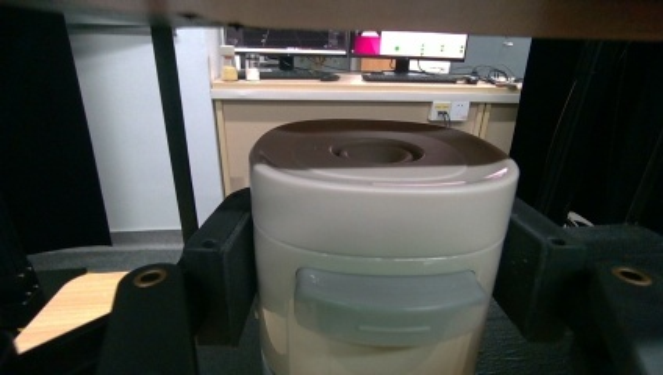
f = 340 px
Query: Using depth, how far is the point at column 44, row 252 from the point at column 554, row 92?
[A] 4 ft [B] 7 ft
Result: [B] 7 ft
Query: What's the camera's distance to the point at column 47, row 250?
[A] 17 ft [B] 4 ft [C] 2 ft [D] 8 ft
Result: [B] 4 ft
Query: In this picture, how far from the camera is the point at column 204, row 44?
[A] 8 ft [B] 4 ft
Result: [B] 4 ft
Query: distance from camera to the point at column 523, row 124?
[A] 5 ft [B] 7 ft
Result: [A] 5 ft
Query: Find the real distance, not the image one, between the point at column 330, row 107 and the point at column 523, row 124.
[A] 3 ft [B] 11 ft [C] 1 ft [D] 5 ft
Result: [A] 3 ft
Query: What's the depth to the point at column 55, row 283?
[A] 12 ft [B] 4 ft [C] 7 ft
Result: [B] 4 ft
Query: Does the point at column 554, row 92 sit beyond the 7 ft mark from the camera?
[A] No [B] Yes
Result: [A] No
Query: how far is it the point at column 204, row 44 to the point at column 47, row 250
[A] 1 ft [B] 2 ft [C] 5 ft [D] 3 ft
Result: [D] 3 ft
